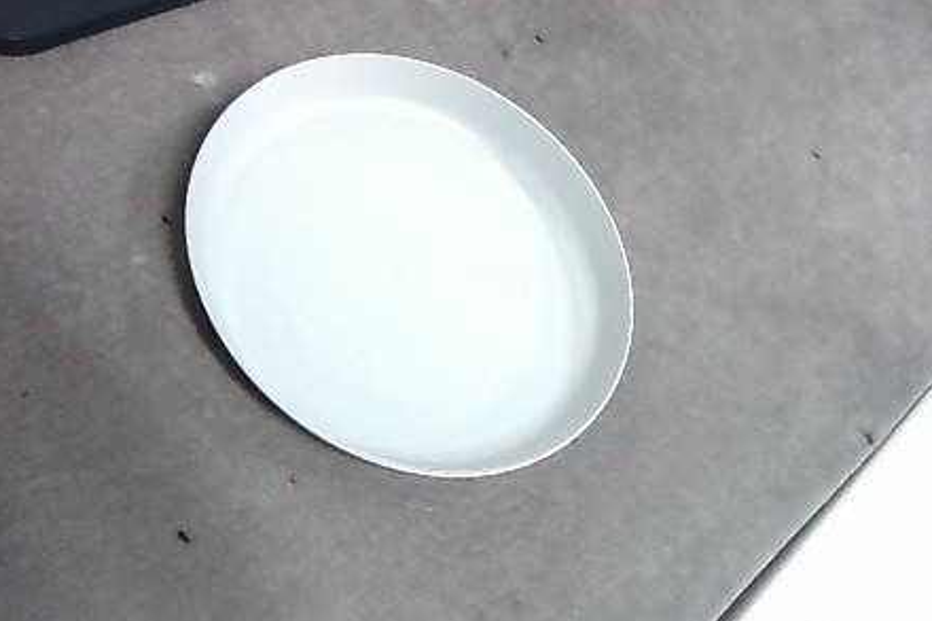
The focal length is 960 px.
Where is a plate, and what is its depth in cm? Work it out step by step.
Location: (411, 270)
Edge pixels: (223, 116), (597, 416)
Size in the image = √((597 − 223)² + (416 − 116)²) = 479 px
Real size ≈ 18.8 cm
Distance = focal length × real size ÷ size in the image = 960 × 18.8 ÷ 479 = 37.7 cm
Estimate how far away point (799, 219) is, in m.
0.50
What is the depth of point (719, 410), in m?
0.43
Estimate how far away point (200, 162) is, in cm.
36.0
